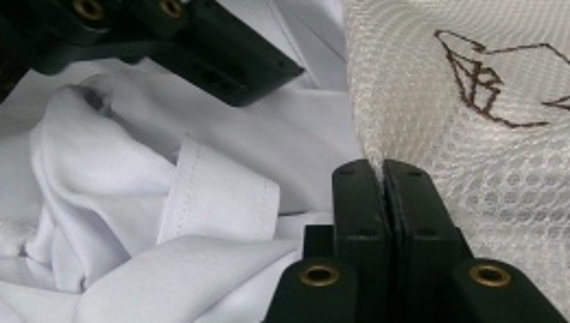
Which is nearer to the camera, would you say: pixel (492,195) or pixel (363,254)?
pixel (363,254)
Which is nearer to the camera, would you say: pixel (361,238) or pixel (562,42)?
pixel (361,238)
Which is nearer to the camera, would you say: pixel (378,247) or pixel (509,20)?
pixel (378,247)
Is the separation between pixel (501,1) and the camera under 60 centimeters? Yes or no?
yes
